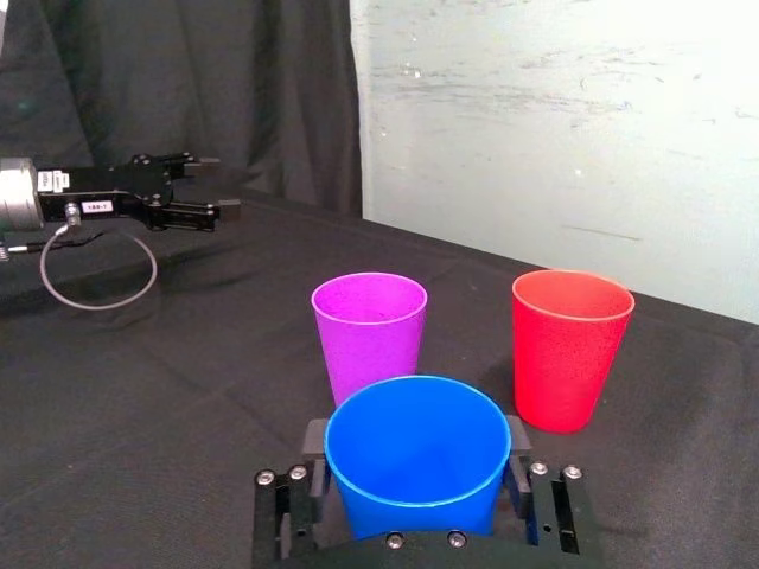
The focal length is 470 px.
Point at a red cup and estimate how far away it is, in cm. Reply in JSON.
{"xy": [586, 337], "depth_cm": 23.5}
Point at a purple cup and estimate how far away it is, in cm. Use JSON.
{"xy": [370, 313], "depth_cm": 29.4}
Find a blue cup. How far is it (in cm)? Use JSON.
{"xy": [418, 445], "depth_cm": 18.8}
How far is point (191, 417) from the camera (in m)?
0.291
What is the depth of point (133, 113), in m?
0.767
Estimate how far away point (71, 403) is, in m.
0.304
